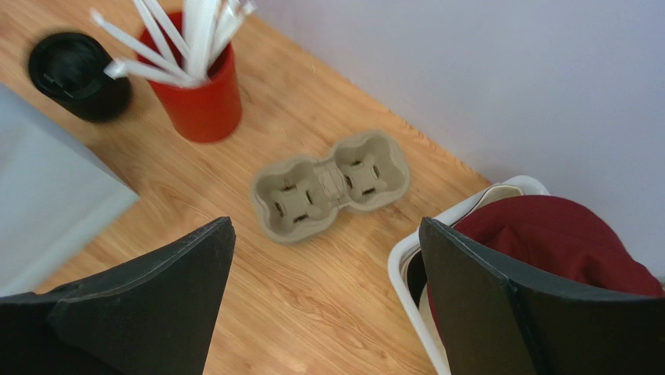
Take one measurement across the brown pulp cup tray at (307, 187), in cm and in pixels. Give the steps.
True size ≈ 21.2 cm
Edge pixels: (256, 214), (403, 155)
Size in the image = √((403 - 256)² + (214 - 155)²) = 158 px
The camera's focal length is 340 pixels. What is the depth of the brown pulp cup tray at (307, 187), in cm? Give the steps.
Distance from the camera = focal length · true size / size in the image = 340 · 21.2 / 158 = 45.6 cm
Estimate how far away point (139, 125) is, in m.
0.494
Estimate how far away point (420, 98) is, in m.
0.515
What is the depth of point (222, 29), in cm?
37.1
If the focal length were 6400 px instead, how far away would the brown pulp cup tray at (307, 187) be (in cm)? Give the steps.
Distance from the camera = focal length · true size / size in the image = 6400 · 21.2 / 158 = 858.7 cm
